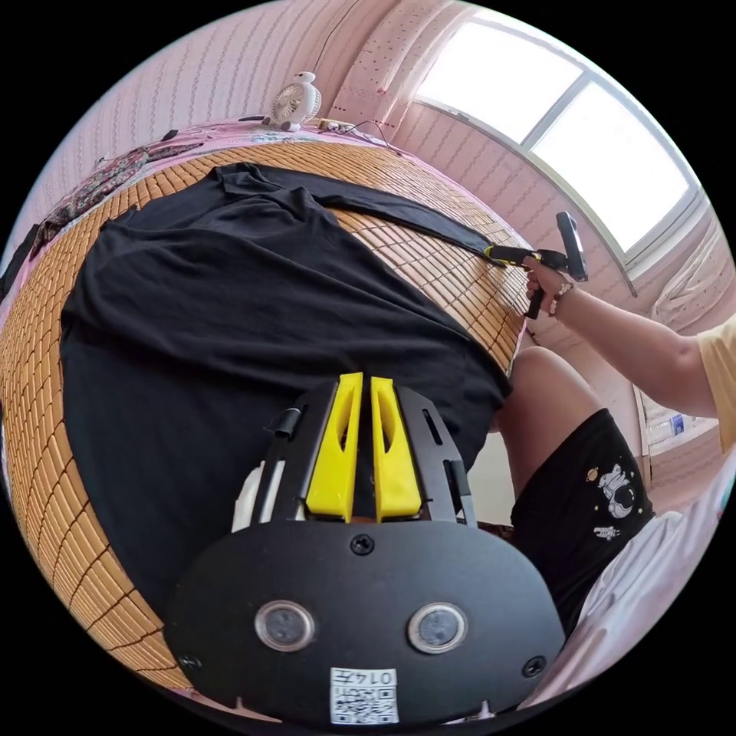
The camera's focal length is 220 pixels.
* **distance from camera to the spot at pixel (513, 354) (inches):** 12.5
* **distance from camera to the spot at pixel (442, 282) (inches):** 12.2
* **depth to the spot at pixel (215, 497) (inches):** 4.7
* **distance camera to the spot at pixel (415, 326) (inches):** 9.3
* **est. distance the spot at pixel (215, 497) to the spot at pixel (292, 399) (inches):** 4.0
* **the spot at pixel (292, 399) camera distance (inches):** 6.7
